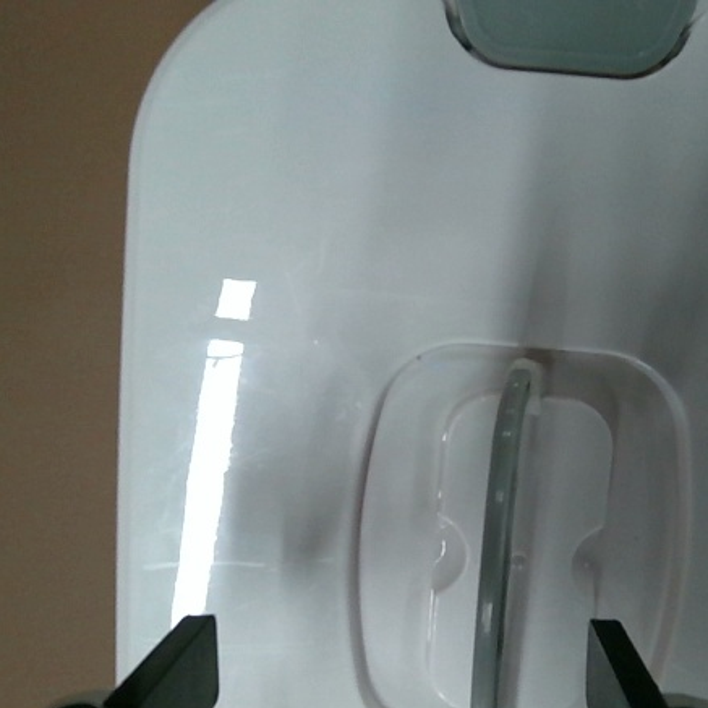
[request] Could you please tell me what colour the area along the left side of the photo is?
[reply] Brown.
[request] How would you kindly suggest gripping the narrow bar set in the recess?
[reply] Close the fingers across its long sides.
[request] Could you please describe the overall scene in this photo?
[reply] A glossy, pale plastic surface with a rounded corner fills most of the view, with a recess holding a narrow grey-green bar and a grey-green piece at the top edge. Bright light reflects off the surface, and a plain brown area lies to the left. Two dark gripper fingers show at the bottom of the photo.
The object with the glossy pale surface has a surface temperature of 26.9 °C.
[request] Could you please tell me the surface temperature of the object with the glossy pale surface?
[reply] 26.9 °C
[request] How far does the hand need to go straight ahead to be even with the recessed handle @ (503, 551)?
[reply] Around 35 millimeters forward.
